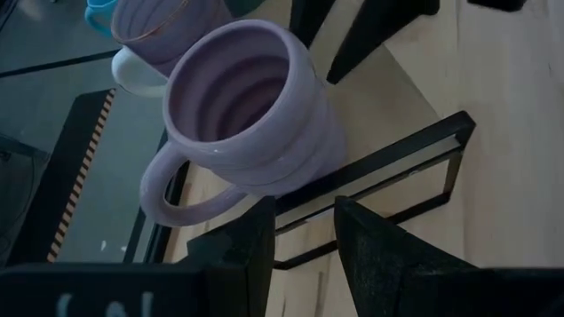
[INFO] the surface at x=15, y=14 camera depth: 351 cm.
[INFO] the surface at x=512, y=122 camera depth: 31 cm.
[INFO] the surface at x=12, y=67 distance from the surface at x=423, y=175: 405 cm.
[INFO] the surface at x=423, y=175 camera range: 32 cm.
[INFO] the surface at x=456, y=19 depth: 38 cm.
